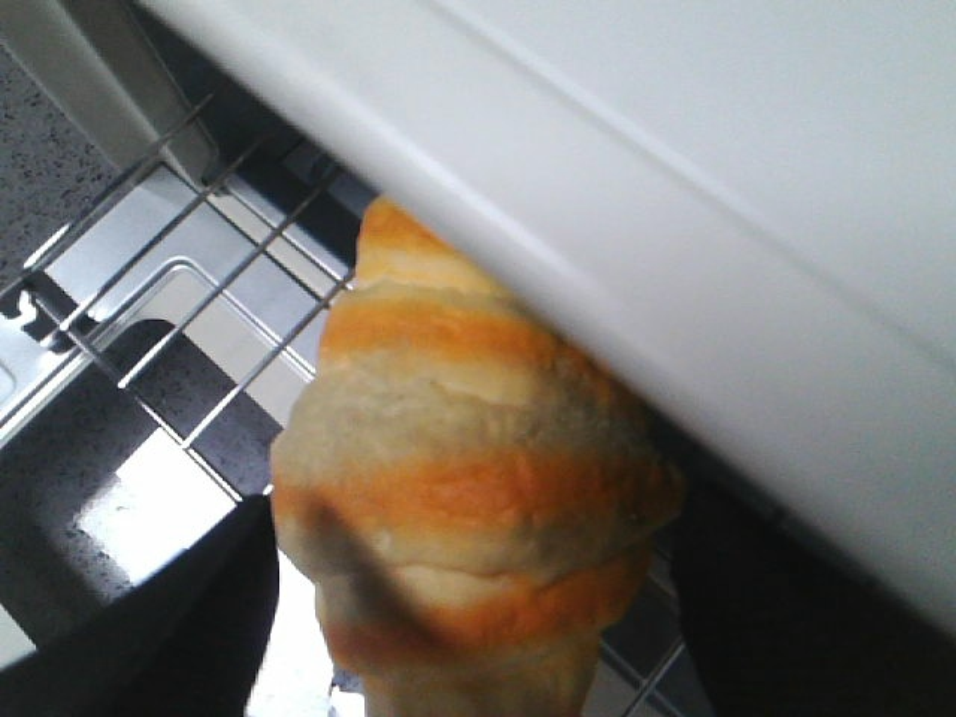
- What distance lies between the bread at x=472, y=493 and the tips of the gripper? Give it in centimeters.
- 0.9 cm
